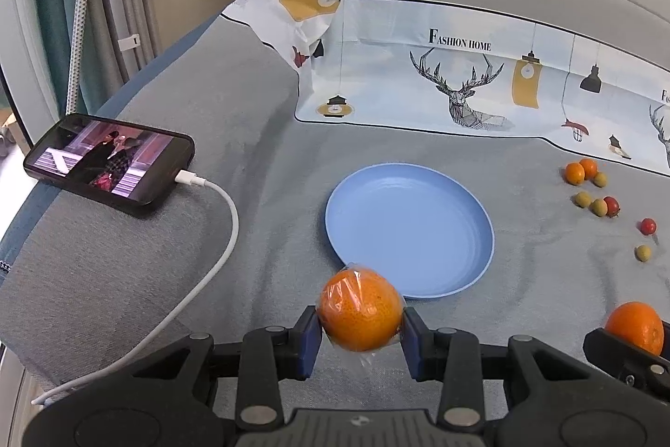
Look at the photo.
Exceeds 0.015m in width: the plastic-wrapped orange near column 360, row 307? yep
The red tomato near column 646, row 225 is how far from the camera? 0.451m
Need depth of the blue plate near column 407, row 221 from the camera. 0.418m
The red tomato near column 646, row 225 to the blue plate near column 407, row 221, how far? 0.442m
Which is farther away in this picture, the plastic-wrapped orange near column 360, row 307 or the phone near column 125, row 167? the phone
